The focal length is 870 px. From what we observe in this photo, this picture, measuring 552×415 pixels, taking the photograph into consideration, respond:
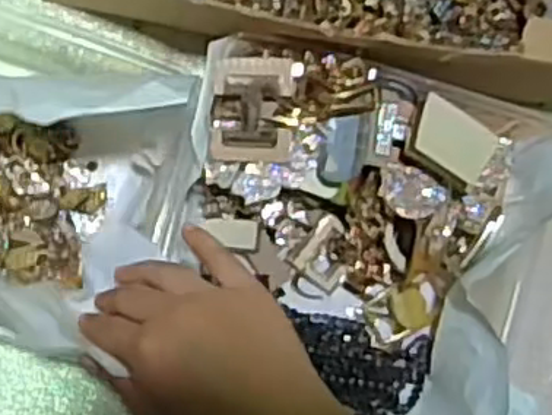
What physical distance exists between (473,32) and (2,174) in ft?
0.93

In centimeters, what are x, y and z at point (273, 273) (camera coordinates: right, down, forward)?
(-0.2, 4.0, 52.1)

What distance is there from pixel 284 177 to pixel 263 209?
0.04 meters

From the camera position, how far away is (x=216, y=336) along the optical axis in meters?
0.37

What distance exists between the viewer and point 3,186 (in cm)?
47.5

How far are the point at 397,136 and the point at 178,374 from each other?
18.4 centimetres

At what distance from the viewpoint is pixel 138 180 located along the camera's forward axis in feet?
1.67

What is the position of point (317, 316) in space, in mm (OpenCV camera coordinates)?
(24, 66, 527)

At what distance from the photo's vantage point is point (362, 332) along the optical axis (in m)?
0.53

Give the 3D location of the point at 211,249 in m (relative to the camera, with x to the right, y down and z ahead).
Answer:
(-0.032, 0.020, 0.423)

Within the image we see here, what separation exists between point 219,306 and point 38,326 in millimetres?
89

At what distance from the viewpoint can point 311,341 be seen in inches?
20.20

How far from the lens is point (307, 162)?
1.563 ft

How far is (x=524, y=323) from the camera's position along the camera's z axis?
0.56 metres

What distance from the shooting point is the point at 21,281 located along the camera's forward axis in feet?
1.53

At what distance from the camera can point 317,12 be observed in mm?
503
